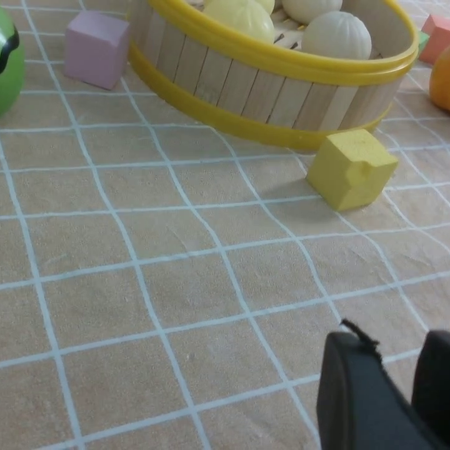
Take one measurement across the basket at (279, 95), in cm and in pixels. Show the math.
True span ≈ 17.9 cm
Edge pixels: (138, 75), (404, 75)
Apparent span = 404 - 138 = 266 px
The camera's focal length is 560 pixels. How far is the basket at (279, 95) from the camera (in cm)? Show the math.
Distance from the camera = focal length × true span / apparent span = 560 × 17.9 / 266 = 37.7 cm
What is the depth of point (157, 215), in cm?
30.2
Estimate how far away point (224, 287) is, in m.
0.278
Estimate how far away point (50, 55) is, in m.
0.389
